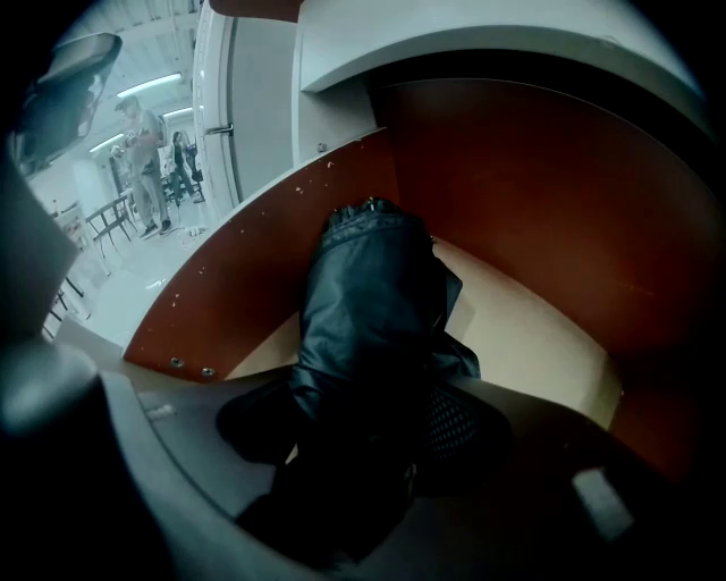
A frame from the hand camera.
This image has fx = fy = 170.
### Depth reading at pixel 251,165? Answer in a sentence.
Its depth is about 315 mm.

### Depth reading at pixel 264,142? Answer in a sentence.
Its depth is about 304 mm.

### Depth reading at pixel 263,174? Answer in a sentence.
Its depth is about 349 mm.

### Depth reading at pixel 269,142? Answer in a sentence.
Its depth is about 311 mm.

### Depth reading at pixel 259,175? Answer in a sentence.
Its depth is about 343 mm.

### Depth reading at pixel 281,149? Answer in a sentence.
Its depth is about 341 mm.

### Distance from pixel 264,142 to pixel 281,149? Tell me briefly.
Best guess: 47 mm.

